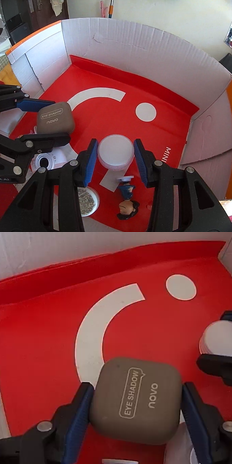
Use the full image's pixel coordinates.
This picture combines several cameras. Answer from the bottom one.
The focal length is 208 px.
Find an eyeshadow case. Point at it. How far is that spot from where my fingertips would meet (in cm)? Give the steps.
Where the fingertips would meet: pixel (136, 388), depth: about 13.1 cm
Eyeshadow case: pixel (136, 400), depth: about 10.3 cm
Ahead = object depth - fingertip depth = 10.3 - 13.1 = -2.8 cm
Right of the fingertips: about 0.0 cm
Down from the fingertips: about -0.1 cm
Distance = sqrt(ahead^2 + right^2 + down^2) = sqrt((-2.8)^2 + 0.0^2 + (-0.1)^2) = 2.8 cm
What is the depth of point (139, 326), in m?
0.171
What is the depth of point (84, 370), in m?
0.143
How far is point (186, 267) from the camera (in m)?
0.215
